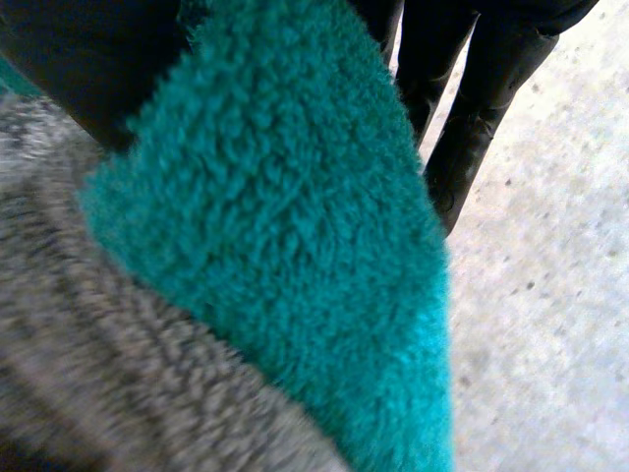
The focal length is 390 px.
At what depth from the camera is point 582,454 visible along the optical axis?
0.435 meters

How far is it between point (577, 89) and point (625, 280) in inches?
10.16

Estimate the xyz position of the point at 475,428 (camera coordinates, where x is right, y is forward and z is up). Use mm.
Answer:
(192, 449, -228)

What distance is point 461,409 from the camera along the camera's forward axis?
0.454m

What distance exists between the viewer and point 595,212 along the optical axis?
485mm

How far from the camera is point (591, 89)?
20.35 inches

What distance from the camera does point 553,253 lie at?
1.575 ft

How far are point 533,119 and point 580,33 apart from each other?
0.147 meters

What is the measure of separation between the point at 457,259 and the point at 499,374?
144 mm

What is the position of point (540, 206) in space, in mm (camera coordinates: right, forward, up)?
(293, 493, 33)

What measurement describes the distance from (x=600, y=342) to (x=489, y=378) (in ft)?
0.449

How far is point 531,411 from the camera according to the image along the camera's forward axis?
447 millimetres

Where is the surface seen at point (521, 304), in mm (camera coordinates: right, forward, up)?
(258, 472, -88)

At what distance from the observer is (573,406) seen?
445mm

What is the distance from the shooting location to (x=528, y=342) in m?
0.462

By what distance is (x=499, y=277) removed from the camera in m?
0.480

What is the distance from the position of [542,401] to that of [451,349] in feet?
0.381

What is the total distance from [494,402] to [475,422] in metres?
0.033
